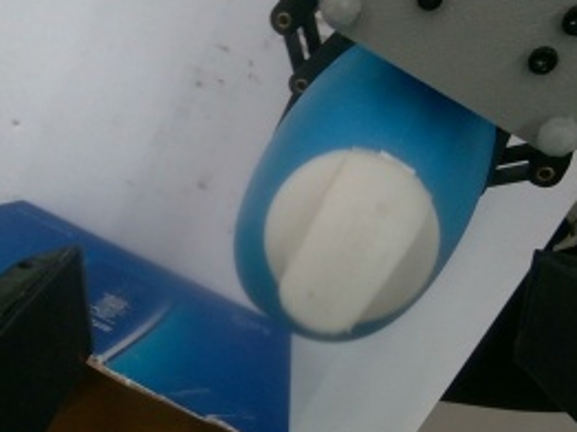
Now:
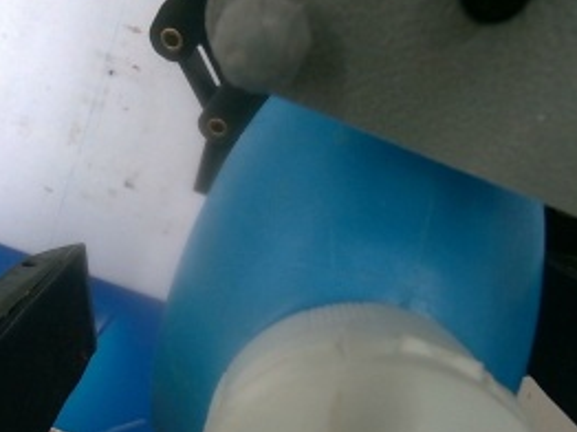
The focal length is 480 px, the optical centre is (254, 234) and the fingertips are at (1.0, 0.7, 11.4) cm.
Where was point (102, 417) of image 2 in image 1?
[173, 380]
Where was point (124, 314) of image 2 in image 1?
[184, 300]
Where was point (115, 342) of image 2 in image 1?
[179, 322]
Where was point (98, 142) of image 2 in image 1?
[178, 144]
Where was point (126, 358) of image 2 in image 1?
[189, 336]
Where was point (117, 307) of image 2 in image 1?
[178, 294]
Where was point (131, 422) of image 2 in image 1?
[197, 389]
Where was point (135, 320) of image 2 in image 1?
[195, 306]
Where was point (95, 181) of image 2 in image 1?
[172, 180]
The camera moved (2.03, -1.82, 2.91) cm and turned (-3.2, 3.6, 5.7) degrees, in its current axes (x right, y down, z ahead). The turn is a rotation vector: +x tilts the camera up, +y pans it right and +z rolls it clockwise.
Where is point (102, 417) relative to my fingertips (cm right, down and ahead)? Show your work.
Same point in image 1: (173, 380)
Lens distortion: small
Corrected for the turn = (173, 380) rotated by (3.2, -3.6, -5.7) degrees = (157, 361)
Disparity in y = 361 - 417 = -56 px
Pixels from centre = 361 - 234 = 127 px
Depth = (focal length · move down - pixels from centre · move ahead) / disparity = (480 · (-1.82) - 127 · 2.91) / (-56) = (-873.6 - 369.57) / (-56) = -1243.17 / (-56) = 22.2 cm
Right of the camera = (x - centre x) · depth / focal length = (102 - 254) · 22.2 / 480 = -7.0 cm
Down from the camera = (y - centre y) · depth / focal length = (417 - 234) · 22.2 / 480 = 8.5 cm
Offset = (right, down, depth) - fingertips = (-7.0, 8.5, 22.2) - (1.0, 0.7, 11.4) = (-8.0, 7.8, 10.8) cm
Between the fingers? no
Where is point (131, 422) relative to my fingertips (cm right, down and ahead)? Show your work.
Same point in image 1: (197, 389)
Lens distortion: small
Corrected for the turn = (197, 389) rotated by (3.2, -3.6, -5.7) degrees = (182, 367)
Disparity in y = 367 - 422 = -55 px
Pixels from centre = 367 - 234 = 133 px
Depth = (focal length · move down - pixels from centre · move ahead) / disparity = (480 · (-1.82) - 133 · 2.91) / (-55) = (-873.6 - 387.03) / (-55) = -1260.63 / (-55) = 22.9 cm
Right of the camera = (x - centre x) · depth / focal length = (131 - 254) · 22.9 / 480 = -5.9 cm
Down from the camera = (y - centre y) · depth / focal length = (422 - 234) · 22.9 / 480 = 9.0 cm
Offset = (right, down, depth) - fingertips = (-5.9, 9.0, 22.9) - (1.0, 0.7, 11.4) = (-6.9, 8.3, 11.5) cm
Between the fingers? no
